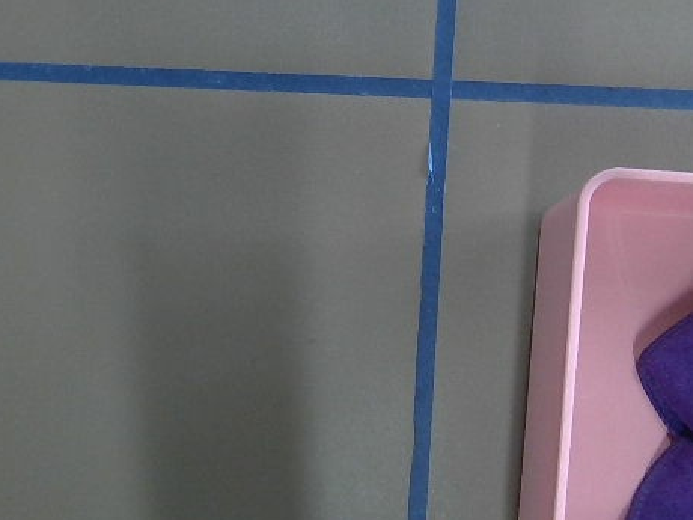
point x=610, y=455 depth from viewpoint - 373 millimeters
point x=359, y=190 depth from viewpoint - 375 millimeters
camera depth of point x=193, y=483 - 388 millimeters
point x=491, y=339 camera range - 376 millimeters
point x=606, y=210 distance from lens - 366 millimeters
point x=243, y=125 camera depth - 376 millimeters
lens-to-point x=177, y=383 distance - 385 millimeters
